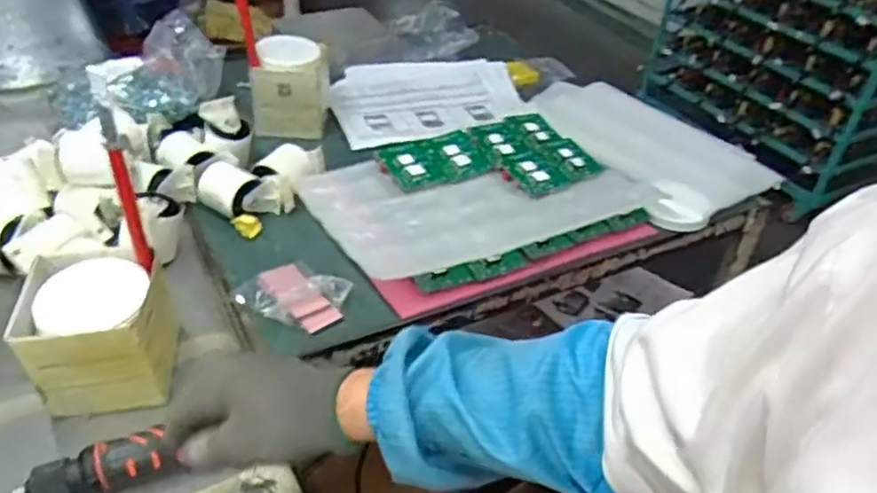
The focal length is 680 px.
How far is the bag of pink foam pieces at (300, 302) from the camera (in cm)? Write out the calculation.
Edge pixels: (244, 282), (343, 316)
Physical size ≈ 11.6 cm
Size in pixels = √((343 - 244)² + (316 - 282)²) = 105 px
Distance from the camera = focal length · physical size / size in pixels = 680 · 11.6 / 105 = 75.1 cm
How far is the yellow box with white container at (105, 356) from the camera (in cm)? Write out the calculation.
Edge pixels: (3, 334), (179, 334)
Physical size ≈ 16.1 cm
Size in pixels = 179 - 3 = 176 px
Distance from the camera = focal length · physical size / size in pixels = 680 · 16.1 / 176 = 62.2 cm
